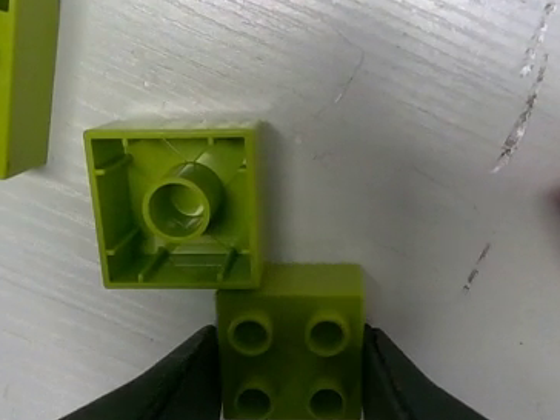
The breadth of the lime green brick at (x=291, y=334) is about 0.031 m.
